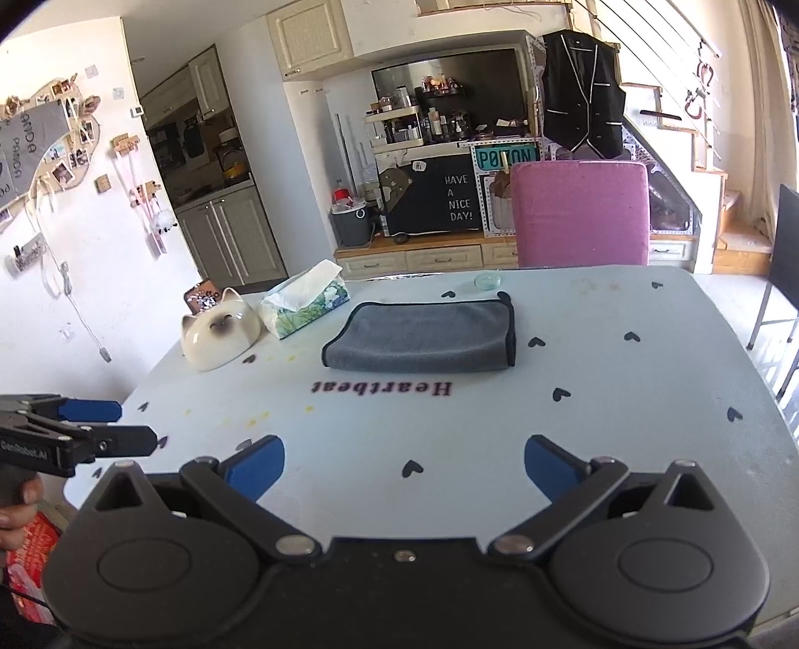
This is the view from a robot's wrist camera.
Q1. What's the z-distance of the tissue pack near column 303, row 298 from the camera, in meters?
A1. That's 0.719 meters.

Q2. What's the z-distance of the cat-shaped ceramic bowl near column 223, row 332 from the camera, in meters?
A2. That's 0.664 meters.

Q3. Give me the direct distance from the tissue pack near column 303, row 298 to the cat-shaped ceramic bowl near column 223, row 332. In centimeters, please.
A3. About 17.6 centimeters.

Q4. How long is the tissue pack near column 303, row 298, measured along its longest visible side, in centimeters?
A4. Around 18.1 centimeters, longest side.

